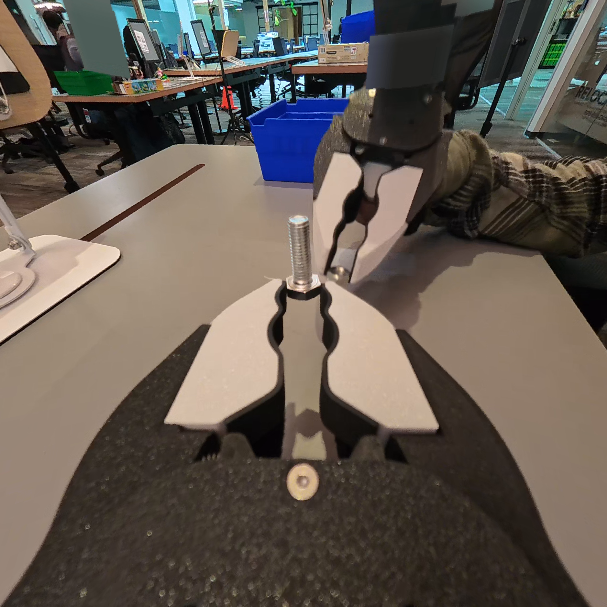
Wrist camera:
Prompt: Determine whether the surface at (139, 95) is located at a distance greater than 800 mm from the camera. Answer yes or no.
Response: yes

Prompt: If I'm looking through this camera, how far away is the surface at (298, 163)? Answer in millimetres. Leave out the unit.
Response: 463

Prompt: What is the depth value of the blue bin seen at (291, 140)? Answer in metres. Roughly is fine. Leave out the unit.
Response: 0.43

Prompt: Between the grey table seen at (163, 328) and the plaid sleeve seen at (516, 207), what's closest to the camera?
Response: grey table

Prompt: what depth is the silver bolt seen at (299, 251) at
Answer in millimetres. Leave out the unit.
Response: 114

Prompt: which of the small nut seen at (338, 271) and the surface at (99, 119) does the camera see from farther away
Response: surface at (99, 119)

